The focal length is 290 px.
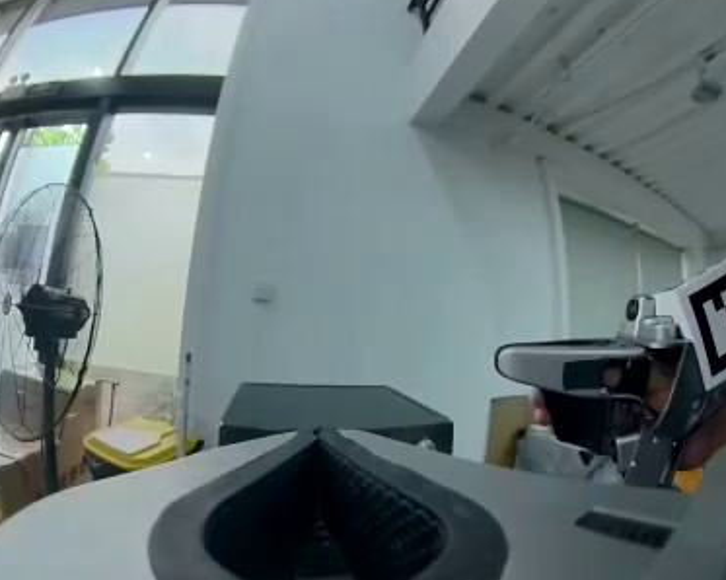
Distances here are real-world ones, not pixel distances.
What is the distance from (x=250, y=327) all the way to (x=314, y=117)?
47.60 inches

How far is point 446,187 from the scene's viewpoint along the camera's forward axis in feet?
5.69

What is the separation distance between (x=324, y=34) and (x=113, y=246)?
1.97m

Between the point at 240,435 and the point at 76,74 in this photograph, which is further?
the point at 76,74

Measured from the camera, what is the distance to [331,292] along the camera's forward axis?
1.42m

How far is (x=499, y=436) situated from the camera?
169.1 cm

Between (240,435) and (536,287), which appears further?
(536,287)

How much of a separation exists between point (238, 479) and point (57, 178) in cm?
239.0

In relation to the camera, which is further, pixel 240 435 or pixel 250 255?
pixel 250 255

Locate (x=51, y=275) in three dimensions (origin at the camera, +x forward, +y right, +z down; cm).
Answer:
(115.1, -181.9, -7.9)

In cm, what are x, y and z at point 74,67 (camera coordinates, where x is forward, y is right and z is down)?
(125.9, -215.1, -178.8)

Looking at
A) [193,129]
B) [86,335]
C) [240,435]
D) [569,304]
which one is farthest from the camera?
[569,304]

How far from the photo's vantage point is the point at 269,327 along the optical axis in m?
1.30

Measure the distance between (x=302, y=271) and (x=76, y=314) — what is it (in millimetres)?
957

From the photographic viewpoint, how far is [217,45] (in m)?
1.68

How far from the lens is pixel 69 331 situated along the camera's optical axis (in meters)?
0.62

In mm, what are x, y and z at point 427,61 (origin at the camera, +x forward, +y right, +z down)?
(1514, 436, -1356)

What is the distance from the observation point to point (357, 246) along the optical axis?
4.897 feet

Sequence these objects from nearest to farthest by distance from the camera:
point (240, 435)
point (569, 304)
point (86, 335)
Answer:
point (240, 435)
point (86, 335)
point (569, 304)

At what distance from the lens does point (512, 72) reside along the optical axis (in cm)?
157.7

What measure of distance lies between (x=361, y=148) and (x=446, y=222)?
2.119 ft

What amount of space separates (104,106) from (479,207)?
8.535ft

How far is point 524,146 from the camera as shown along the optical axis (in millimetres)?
1982
